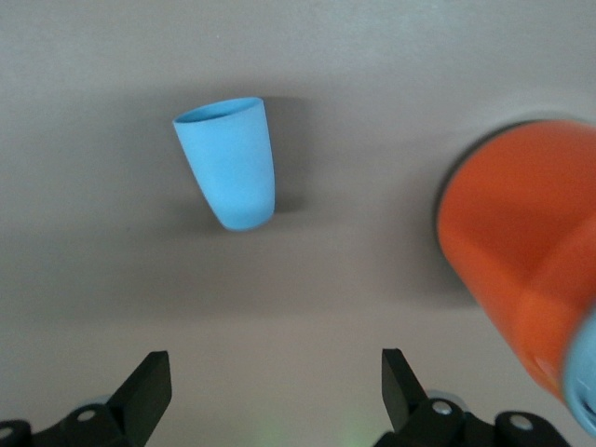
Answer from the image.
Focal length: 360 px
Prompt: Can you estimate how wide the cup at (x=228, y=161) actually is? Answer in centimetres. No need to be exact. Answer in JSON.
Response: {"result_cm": 7}

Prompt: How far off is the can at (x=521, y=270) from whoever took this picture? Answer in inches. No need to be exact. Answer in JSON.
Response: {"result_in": 9}

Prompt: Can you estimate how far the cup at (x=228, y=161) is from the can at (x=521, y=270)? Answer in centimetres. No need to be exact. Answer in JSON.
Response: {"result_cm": 23}

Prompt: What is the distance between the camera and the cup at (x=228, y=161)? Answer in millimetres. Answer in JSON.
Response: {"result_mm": 303}

